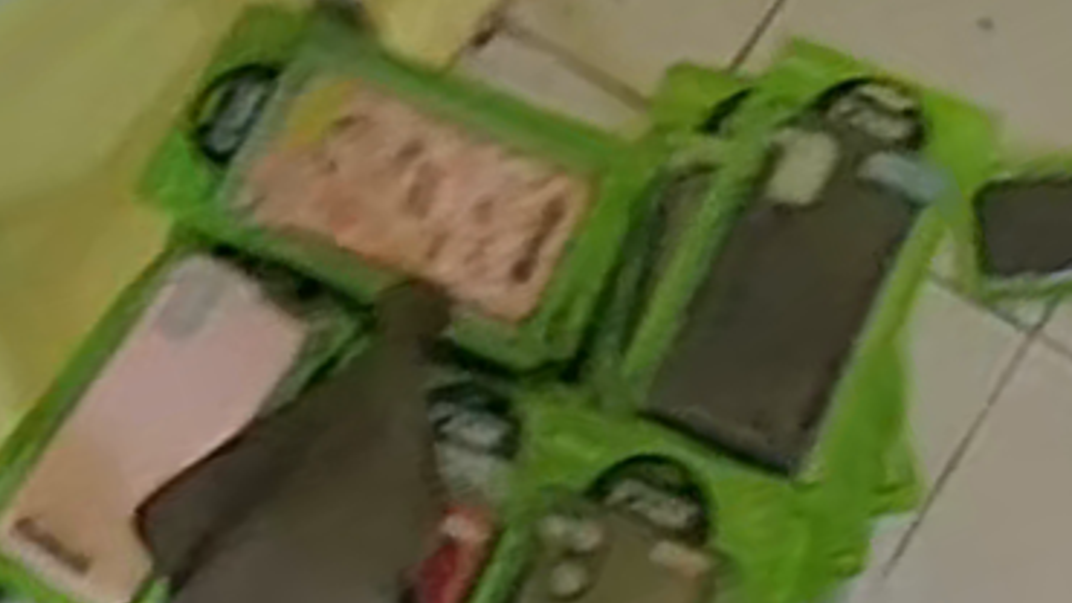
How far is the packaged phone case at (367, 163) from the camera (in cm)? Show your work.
Endpoints: (194, 91), (608, 273)
True size ≈ 21.4 cm
Size in the image = √((608 - 194)² + (273 - 91)²) = 452 px
Focal length ≈ 2020 px
Distance from the camera = focal length · true size / size in the image = 2020 · 21.4 / 452 = 95.6 cm
